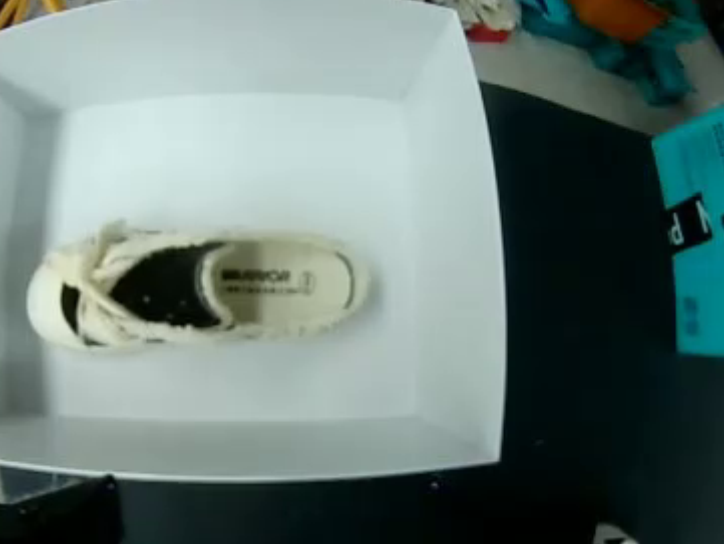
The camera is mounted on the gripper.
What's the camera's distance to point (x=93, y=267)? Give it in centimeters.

~23.3 cm

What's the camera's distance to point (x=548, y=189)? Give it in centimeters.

~41.8 cm

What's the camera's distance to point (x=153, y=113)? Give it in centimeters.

~33.8 cm

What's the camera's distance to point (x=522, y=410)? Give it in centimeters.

~37.5 cm

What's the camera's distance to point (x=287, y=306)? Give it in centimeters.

~31.0 cm

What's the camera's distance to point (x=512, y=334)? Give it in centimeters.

~38.2 cm

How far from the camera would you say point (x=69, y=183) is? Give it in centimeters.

~31.1 cm

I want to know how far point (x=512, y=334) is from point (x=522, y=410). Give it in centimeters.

~7.4 cm

